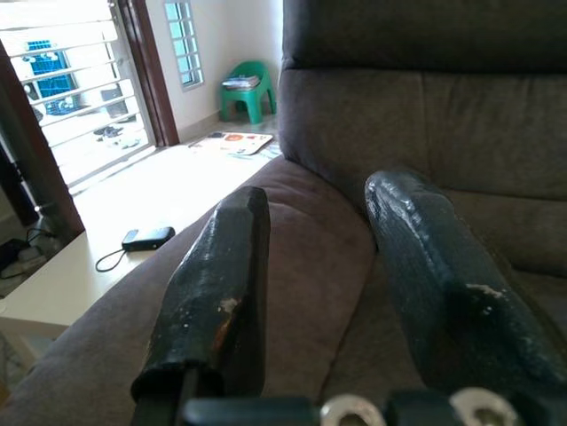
### Which one is more in the foreground, the surface at (x=297, y=118) or the surface at (x=194, y=363)? Answer in a sentence.
The surface at (x=194, y=363) is in front.

### quick q: the surface at (x=316, y=311) farther from cam than the surface at (x=378, y=209)? Return a boolean.
True

### i need the depth for the surface at (x=329, y=369)
Use mm. Tell me briefly.
About 438 millimetres.

### How much farther from the camera is the surface at (x=482, y=199) than the surface at (x=72, y=378)? Use mm. Tell me briefly.
By about 259 millimetres.

### Q: distance between the surface at (x=329, y=369) and the surface at (x=297, y=118)? Use mm. Tell me briefly.
roughly 438 millimetres

